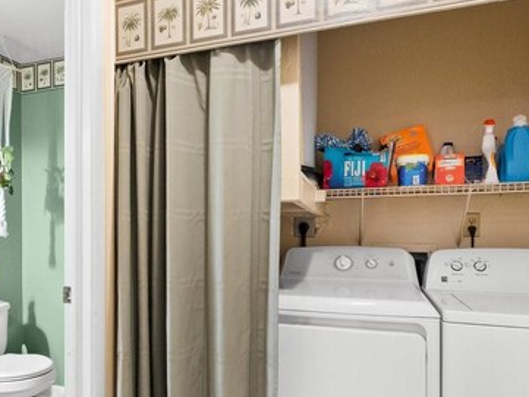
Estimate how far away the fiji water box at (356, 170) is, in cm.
195.3
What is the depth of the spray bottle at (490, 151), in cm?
180.7
